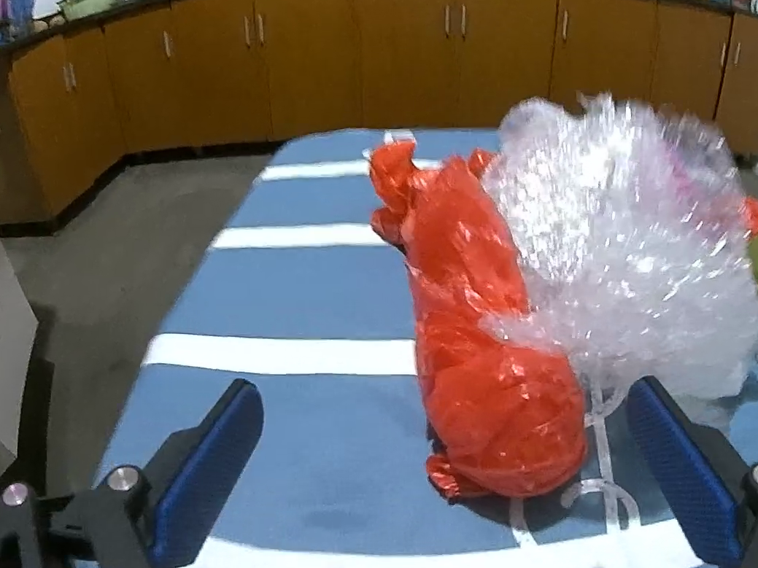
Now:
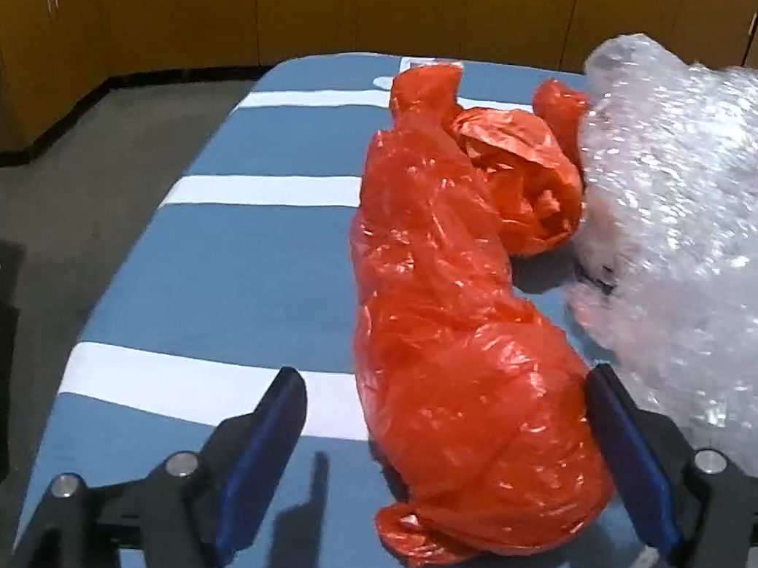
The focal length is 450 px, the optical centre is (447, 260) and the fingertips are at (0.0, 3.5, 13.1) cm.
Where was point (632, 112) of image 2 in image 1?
[513, 164]
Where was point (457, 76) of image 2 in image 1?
[411, 148]
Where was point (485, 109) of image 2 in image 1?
[424, 167]
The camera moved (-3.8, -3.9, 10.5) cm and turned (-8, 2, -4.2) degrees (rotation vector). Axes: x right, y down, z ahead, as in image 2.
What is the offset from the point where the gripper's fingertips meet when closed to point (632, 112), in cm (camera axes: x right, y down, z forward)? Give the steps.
Same point in image 1: (513, 164)
Lens distortion: too large to triangulate
Depth by eye ~ 17.7 cm
Right of the camera ~ 8.1 cm
Down from the camera ~ -6.4 cm
Offset = (right, down, depth) - fingertips = (8.1, -6.4, 17.7) - (0.0, 3.5, 13.1) = (8.1, -9.9, 4.6) cm
Between the fingers? no
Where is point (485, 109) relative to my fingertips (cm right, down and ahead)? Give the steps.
Same point in image 1: (424, 167)
Lens distortion: small
With the camera's turn undone = (424, 167) rotated by (8, -2, 4.2) degrees = (417, 97)
Parallax in x = 417 - 485 = -68 px
Pixels from centre = 417 - 447 = -30 px
Depth = (focal length * move right - pixels from centre * move ahead) / parallax = (450 * (-3.8) - (-30) * 10.5) / (-68) = (-1710 - (-315)) / (-68) = -1395 / (-68) = 20.5 cm
Right of the camera ~ 1.8 cm
Down from the camera ~ -7.2 cm
Offset = (right, down, depth) - fingertips = (1.8, -7.2, 20.5) - (0.0, 3.5, 13.1) = (1.8, -10.7, 7.4) cm
Between the fingers? no
